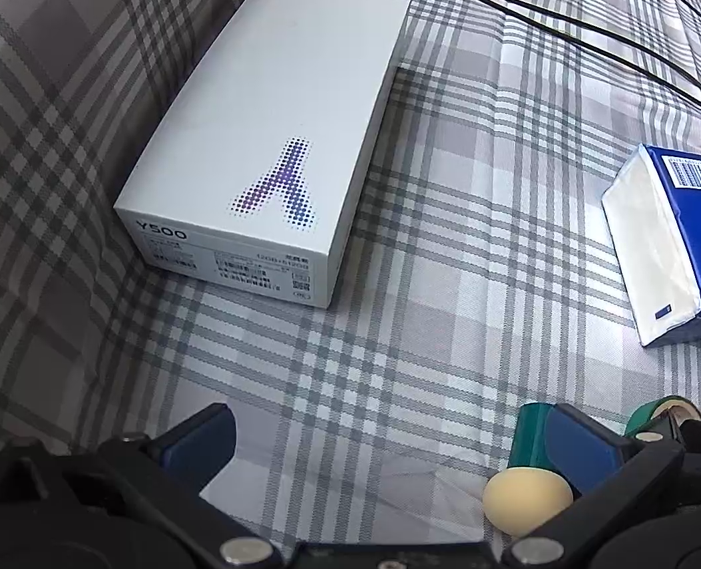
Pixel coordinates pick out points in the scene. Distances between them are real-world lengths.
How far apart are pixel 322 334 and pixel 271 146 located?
8.7 centimetres

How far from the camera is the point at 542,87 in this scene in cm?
30.3

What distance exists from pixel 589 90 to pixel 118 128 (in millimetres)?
306

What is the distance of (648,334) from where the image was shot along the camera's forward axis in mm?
229

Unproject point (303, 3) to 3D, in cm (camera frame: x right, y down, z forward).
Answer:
(-2.9, -15.6, 24.5)

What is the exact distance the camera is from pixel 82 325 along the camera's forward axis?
178mm

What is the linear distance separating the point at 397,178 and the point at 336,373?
11.2 centimetres

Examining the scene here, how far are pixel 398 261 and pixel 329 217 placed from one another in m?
0.07

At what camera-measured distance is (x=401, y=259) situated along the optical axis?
0.24 m

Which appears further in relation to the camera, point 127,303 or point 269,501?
point 127,303

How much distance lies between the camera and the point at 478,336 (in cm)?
23.1

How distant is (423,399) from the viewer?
8.58 inches

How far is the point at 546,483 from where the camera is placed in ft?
0.57

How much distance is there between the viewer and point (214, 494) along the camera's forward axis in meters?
0.19

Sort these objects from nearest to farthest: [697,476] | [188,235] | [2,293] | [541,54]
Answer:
[697,476]
[2,293]
[188,235]
[541,54]

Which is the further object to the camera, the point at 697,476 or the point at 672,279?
the point at 672,279

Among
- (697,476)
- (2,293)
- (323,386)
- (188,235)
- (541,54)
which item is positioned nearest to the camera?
(697,476)

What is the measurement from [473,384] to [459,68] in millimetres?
209

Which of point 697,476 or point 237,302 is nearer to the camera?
point 697,476

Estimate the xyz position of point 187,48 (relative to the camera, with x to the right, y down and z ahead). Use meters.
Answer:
(-0.084, -0.118, 0.222)

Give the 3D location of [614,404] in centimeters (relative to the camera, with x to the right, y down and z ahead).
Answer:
(13.3, 6.2, 22.2)

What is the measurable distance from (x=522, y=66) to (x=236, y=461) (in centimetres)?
30.4

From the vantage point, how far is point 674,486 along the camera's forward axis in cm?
7.2
